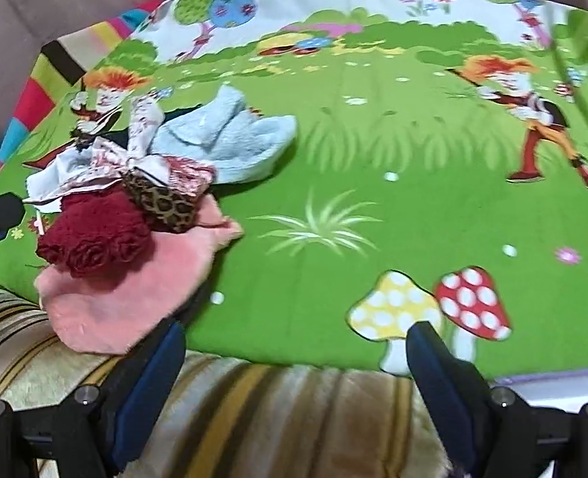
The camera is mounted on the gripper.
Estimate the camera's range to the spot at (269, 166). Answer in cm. About 30.8 centimeters.
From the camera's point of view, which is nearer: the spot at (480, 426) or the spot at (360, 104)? The spot at (480, 426), I think.
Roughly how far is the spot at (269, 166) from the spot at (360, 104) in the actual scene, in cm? I get 13.9 centimeters.
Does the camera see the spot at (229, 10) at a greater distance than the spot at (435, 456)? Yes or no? yes
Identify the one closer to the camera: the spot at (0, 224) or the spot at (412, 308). The spot at (0, 224), I think.
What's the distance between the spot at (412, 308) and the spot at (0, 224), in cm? Straight line: 25.4 centimeters.
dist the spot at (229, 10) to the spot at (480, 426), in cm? It's about 72.4 centimeters.
